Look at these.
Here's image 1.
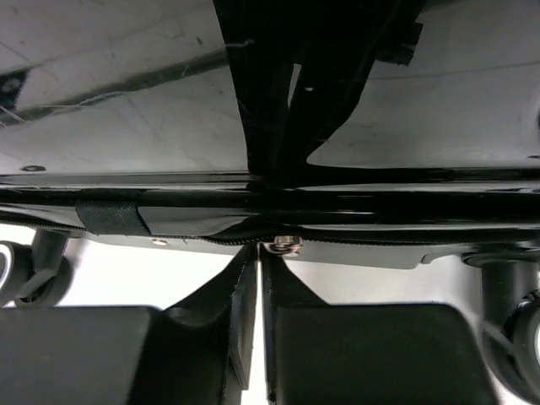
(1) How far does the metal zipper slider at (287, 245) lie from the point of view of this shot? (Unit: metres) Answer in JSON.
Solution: {"estimate_m": 0.121}
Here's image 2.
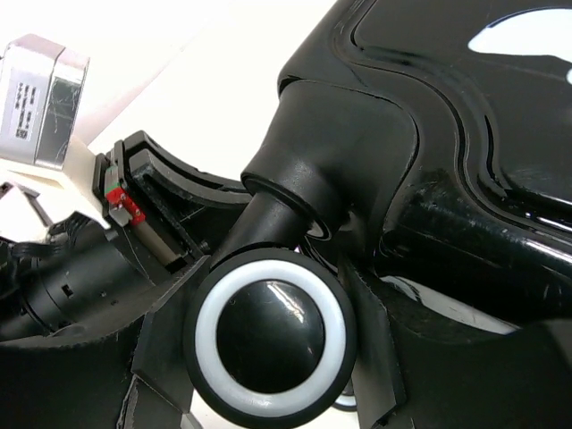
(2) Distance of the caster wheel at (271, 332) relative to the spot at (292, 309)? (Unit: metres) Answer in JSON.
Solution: {"estimate_m": 0.009}
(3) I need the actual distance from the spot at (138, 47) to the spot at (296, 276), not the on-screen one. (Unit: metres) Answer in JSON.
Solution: {"estimate_m": 0.624}
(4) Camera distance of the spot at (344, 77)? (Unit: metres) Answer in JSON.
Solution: {"estimate_m": 0.136}
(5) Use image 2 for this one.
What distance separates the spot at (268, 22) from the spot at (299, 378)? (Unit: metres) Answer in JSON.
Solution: {"estimate_m": 0.592}
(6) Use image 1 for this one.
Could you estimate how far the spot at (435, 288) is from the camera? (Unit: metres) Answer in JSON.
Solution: {"estimate_m": 0.207}
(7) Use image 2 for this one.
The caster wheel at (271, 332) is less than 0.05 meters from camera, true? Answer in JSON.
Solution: {"estimate": false}
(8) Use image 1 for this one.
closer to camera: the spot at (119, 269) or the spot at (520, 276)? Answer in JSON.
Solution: {"estimate": "spot at (520, 276)"}
